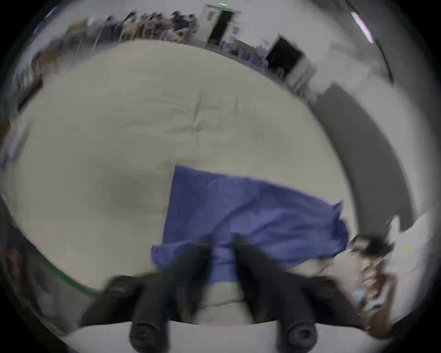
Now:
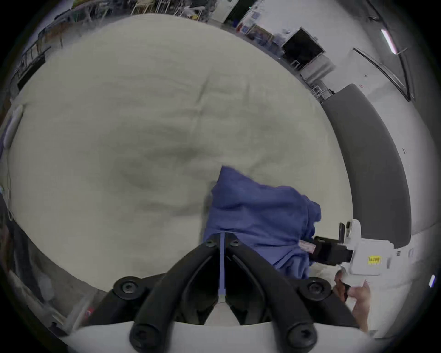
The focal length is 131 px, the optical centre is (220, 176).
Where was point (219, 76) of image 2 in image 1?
[209, 94]
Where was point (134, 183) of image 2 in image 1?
[139, 192]
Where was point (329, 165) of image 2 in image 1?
[325, 164]
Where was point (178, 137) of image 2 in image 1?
[178, 150]
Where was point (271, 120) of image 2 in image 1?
[262, 128]
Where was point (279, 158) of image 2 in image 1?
[274, 162]
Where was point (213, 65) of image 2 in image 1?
[202, 84]
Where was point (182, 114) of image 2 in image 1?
[180, 129]
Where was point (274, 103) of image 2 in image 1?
[263, 113]
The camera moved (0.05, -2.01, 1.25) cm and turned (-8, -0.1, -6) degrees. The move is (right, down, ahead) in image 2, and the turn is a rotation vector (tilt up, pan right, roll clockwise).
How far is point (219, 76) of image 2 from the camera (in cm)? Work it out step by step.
In image 1: (209, 94)
Lens distortion: too large to triangulate
Estimated depth ~ 28.8 cm
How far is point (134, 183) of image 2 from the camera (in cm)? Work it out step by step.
In image 1: (139, 192)
Lens distortion: too large to triangulate
Estimated depth ~ 14.3 cm
